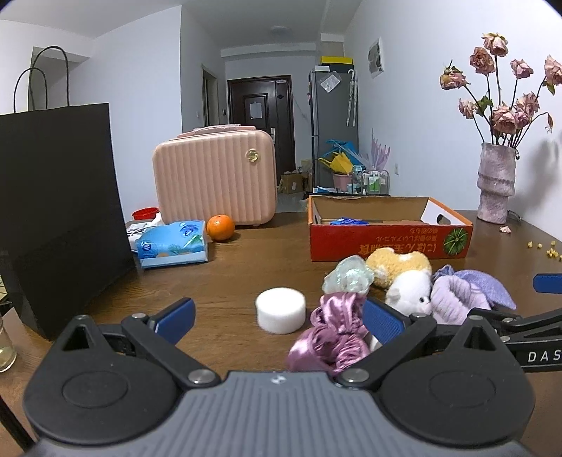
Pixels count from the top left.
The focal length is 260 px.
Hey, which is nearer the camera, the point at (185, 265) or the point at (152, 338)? the point at (152, 338)
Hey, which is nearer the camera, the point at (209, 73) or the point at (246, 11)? the point at (246, 11)
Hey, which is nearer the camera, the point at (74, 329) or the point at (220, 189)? the point at (74, 329)
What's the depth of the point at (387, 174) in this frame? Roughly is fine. about 2.10 m
